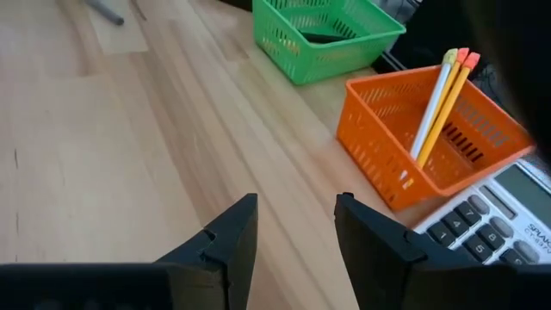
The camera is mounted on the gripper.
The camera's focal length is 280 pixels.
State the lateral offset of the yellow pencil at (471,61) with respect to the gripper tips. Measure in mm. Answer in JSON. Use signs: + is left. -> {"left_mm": -188}
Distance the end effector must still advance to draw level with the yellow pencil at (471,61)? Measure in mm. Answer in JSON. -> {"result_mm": 198}
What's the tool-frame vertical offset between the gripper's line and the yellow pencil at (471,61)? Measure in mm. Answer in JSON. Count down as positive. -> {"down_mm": -47}
